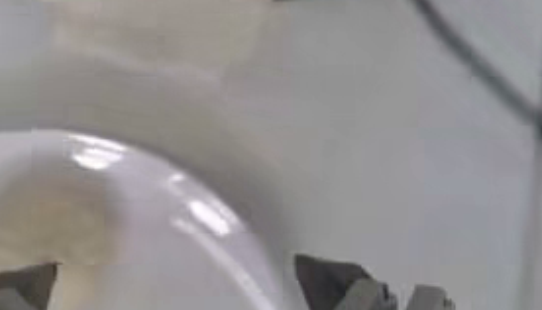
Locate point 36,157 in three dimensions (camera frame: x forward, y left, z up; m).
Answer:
(0.358, 0.135, -0.002)

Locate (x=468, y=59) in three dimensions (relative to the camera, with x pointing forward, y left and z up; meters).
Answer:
(0.493, -0.139, 0.069)

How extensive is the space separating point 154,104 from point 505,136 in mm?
257

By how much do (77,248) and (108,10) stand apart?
20.2 centimetres

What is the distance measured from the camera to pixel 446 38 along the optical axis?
1.600 feet

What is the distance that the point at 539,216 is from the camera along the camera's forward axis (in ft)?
1.631

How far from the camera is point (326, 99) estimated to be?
0.453 metres

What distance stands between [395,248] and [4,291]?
327mm

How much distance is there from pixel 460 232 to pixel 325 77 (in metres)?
0.144

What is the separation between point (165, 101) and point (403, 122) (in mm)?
169

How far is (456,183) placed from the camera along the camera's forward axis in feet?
1.576

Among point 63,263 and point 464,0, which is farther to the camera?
point 464,0

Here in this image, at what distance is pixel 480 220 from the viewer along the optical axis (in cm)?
48.4

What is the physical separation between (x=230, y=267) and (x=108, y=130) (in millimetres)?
114

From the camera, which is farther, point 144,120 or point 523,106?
point 523,106

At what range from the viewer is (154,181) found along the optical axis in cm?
38.5

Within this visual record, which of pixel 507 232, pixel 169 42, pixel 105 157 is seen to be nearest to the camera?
pixel 169 42

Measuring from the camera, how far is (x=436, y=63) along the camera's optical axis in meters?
0.485

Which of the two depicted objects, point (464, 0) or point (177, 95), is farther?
point (464, 0)

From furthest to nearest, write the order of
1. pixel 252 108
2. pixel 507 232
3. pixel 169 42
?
1. pixel 507 232
2. pixel 252 108
3. pixel 169 42

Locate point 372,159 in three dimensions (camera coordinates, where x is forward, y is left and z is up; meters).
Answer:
(0.460, -0.067, -0.003)

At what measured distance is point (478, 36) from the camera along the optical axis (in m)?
0.499

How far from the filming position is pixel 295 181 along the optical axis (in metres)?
0.439
